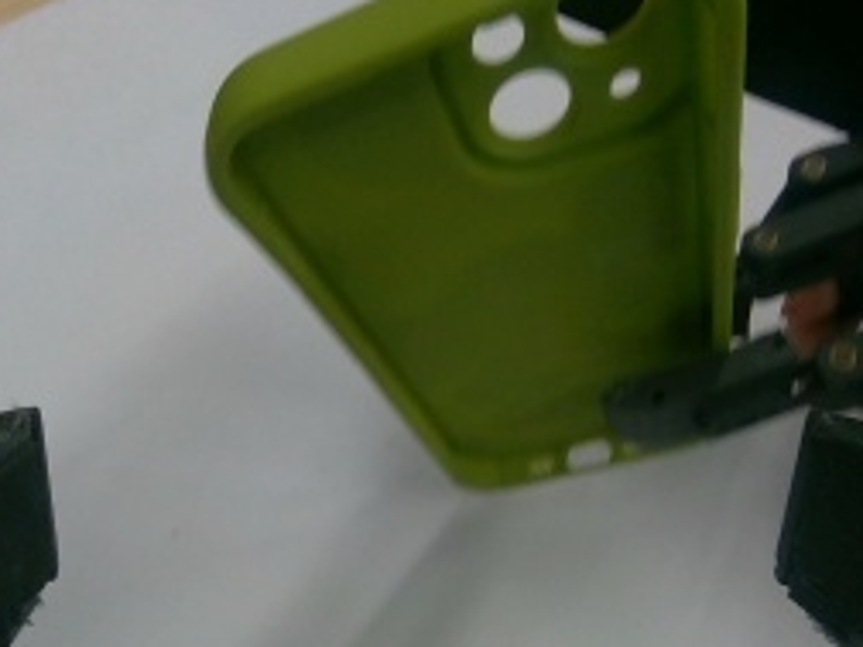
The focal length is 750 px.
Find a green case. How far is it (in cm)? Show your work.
Pixel: (498, 227)
Opposite edges: (251, 231), (734, 231)
Span in pixels = 734 − 251 = 483 px
Real span ≈ 9.3 cm
Distance = focal length × real span ÷ span in pixels = 750 × 9.3 ÷ 483 = 14.4 cm
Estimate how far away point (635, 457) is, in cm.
24.9
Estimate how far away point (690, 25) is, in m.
0.114
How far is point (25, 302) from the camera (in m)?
0.264
